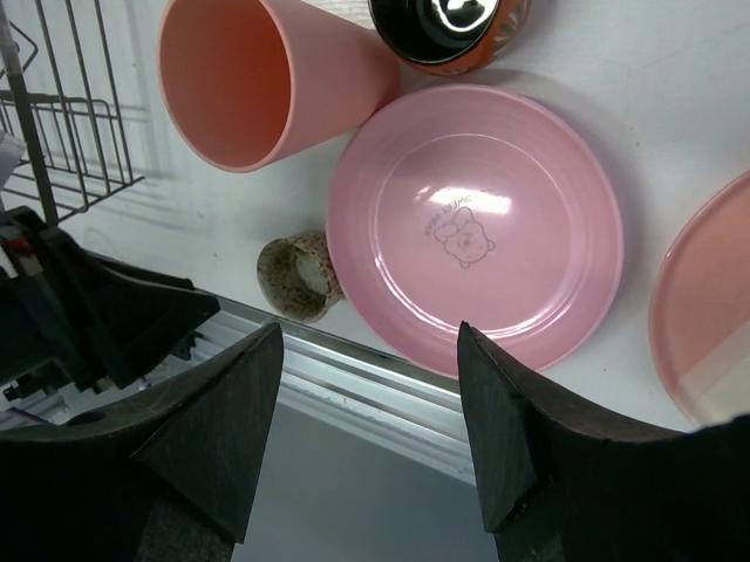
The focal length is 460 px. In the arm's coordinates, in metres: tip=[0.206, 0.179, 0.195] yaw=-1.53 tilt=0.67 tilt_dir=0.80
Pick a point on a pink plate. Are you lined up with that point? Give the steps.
Pink plate: pixel (472, 211)
Where the gripper would land if lowered vertically: (515, 209)
Gap right in the picture ≈ -0.028 m
Gap up in the picture ≈ -0.005 m
Picture right, in the arm's axes = (cos(yaw), sin(yaw)) = (cos(-1.53), sin(-1.53)) = (0.041, -0.999)
Picture up, in the arm's axes = (-sin(yaw), cos(yaw)) = (0.999, 0.041)
Move = gap right × picture right + gap up × picture up = -0.028 × (0.041, -0.999) + (-0.005) × (0.999, 0.041) = (-0.006, 0.028) m
Target = tip + move = (0.206, 0.179) + (-0.006, 0.028) = (0.200, 0.207) m
Length of the move = √((-0.006)² + 0.028²) = 0.029 m
Lined up (within 0.02 m)? 0.029 ≥ 0.02, so no
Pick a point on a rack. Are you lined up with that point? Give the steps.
Rack: pixel (76, 164)
Where the gripper would land if lowered vertically: (515, 209)
Gap right in the picture ≈ -0.398 m
Gap up in the picture ≈ 0.006 m
Picture right, in the arm's axes = (cos(yaw), sin(yaw)) = (cos(-1.53), sin(-1.53)) = (0.041, -0.999)
Picture up, in the arm's axes = (-sin(yaw), cos(yaw)) = (0.999, 0.041)
Move = gap right × picture right + gap up × picture up = -0.398 × (0.041, -0.999) + 0.006 × (0.999, 0.041) = (-0.010, 0.398) m
Target = tip + move = (0.206, 0.179) + (-0.010, 0.398) = (0.196, 0.577) m
Length of the move = √((-0.010)² + 0.398²) = 0.398 m
Lined up (within 0.02 m)? 0.398 ≥ 0.02, so no
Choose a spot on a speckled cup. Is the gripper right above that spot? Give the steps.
Speckled cup: pixel (298, 281)
Where the gripper would land if lowered vertically: (515, 209)
Gap right in the picture ≈ -0.181 m
Gap up in the picture ≈ -0.087 m
Picture right, in the arm's axes = (cos(yaw), sin(yaw)) = (cos(-1.53), sin(-1.53)) = (0.041, -0.999)
Picture up, in the arm's axes = (-sin(yaw), cos(yaw)) = (0.999, 0.041)
Move = gap right × picture right + gap up × picture up = -0.181 × (0.041, -0.999) + (-0.087) × (0.999, 0.041) = (-0.094, 0.177) m
Target = tip + move = (0.206, 0.179) + (-0.094, 0.177) = (0.112, 0.356) m
Length of the move = √((-0.094)² + 0.177²) = 0.200 m
Lined up (within 0.02 m)? 0.200 ≥ 0.02, so no
